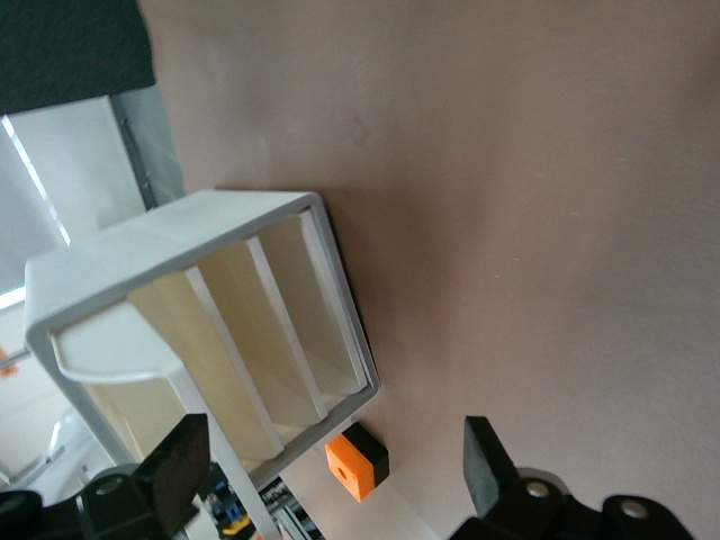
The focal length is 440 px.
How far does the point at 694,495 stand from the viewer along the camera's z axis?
0.286 metres

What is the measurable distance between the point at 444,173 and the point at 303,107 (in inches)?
7.30

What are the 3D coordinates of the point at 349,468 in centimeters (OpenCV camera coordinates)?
(-2.1, 28.6, 64.2)

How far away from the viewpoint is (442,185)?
0.339 m

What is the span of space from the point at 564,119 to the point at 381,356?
0.360 meters

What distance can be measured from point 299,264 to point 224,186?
0.274m

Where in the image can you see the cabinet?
[180, 224]

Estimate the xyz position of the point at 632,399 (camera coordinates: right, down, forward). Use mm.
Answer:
(181, 84, 291)

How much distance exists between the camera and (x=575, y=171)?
25.4cm

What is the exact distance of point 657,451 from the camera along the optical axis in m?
0.293

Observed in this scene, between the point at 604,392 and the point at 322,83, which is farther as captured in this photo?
the point at 322,83

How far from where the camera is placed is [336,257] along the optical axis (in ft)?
1.643

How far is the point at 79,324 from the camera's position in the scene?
1.128ft

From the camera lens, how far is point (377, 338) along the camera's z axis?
1.735 ft

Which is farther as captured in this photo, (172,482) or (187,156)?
(187,156)

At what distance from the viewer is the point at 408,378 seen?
0.513 meters

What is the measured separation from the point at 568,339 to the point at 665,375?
2.42 inches

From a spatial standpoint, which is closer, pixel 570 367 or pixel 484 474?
pixel 484 474
